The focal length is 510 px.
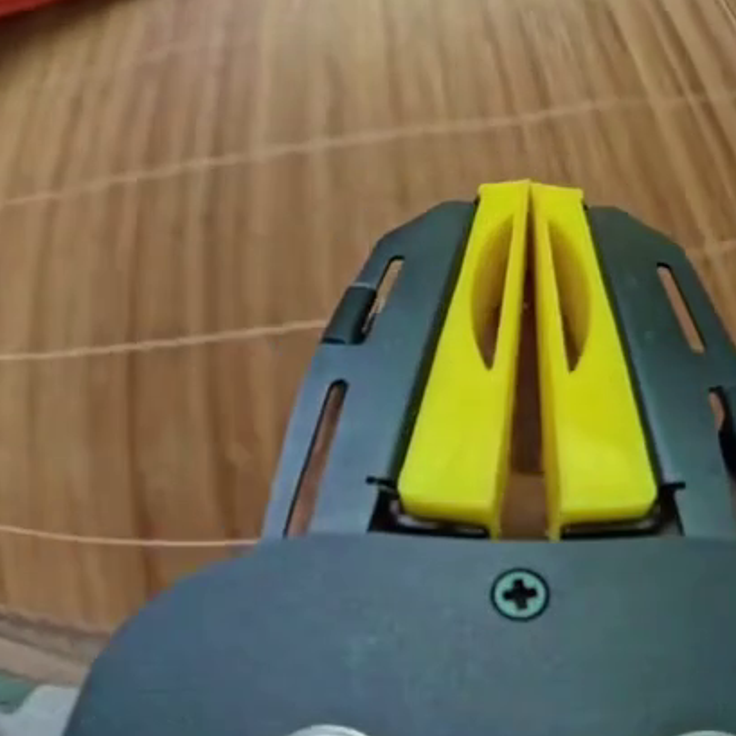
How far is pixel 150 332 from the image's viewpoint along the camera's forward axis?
0.584ft

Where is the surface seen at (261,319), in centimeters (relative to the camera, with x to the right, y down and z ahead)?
(-3.5, -1.5, 17.2)

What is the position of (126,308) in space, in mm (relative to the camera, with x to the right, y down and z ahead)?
(-88, -16, 181)

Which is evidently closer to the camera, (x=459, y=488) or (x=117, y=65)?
(x=459, y=488)

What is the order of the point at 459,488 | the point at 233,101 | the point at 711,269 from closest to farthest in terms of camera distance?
the point at 459,488, the point at 711,269, the point at 233,101

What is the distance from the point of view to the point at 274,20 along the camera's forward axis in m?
0.190

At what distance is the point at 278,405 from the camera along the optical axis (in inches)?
6.58

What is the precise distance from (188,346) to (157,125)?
9.4cm

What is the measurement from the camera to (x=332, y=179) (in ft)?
0.572

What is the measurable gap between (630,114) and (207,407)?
0.187 metres

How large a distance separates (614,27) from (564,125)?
2.42 inches

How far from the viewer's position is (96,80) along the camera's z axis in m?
0.202

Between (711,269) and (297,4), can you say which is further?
(297,4)

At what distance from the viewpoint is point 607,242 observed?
92 millimetres

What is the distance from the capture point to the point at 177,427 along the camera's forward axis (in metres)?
0.171

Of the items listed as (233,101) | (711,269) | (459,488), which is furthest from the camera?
(233,101)

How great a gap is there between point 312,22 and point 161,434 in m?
0.173

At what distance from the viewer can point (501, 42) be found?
0.171 metres

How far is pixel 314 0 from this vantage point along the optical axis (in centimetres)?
18.8

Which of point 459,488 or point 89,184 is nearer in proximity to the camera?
point 459,488

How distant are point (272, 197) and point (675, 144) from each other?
0.154 m

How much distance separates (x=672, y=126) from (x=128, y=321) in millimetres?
218

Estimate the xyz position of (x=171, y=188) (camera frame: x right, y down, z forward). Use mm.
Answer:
(-78, -63, 185)
